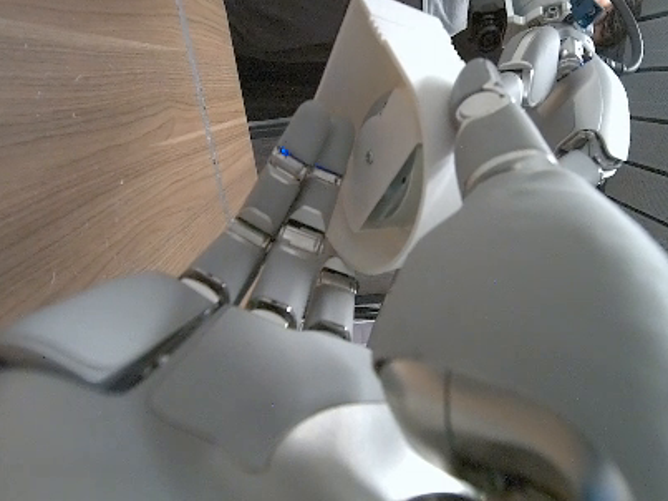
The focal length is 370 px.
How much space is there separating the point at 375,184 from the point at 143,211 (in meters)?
0.38

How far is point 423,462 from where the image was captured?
58 millimetres

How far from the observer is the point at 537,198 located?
0.06 m

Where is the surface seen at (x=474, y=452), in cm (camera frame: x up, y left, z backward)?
(-2.7, -2.0, -5.2)

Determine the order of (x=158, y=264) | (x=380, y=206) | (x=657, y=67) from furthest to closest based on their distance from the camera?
(x=657, y=67) → (x=158, y=264) → (x=380, y=206)

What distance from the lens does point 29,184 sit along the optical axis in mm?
300

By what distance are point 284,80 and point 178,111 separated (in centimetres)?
131.2

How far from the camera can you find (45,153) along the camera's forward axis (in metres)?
0.32

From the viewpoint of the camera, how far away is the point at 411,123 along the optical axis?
0.12m

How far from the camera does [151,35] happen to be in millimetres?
495

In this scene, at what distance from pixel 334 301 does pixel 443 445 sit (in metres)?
0.09

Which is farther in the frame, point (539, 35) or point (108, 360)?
point (539, 35)

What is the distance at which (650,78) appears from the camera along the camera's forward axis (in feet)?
4.98

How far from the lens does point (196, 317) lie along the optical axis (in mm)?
75

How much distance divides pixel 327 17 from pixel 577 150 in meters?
1.57

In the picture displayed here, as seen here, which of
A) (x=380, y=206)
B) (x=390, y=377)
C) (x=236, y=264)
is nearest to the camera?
(x=390, y=377)

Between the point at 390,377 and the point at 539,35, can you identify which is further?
the point at 539,35

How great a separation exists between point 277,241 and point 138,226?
14.52 inches

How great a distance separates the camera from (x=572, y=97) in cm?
20.8

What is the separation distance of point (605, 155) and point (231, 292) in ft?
0.69

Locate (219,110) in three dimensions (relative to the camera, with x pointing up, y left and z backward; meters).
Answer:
(0.243, 0.212, -0.705)

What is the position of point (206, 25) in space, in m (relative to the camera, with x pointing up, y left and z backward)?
(0.378, 0.230, -0.684)

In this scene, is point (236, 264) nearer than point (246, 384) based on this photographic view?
No
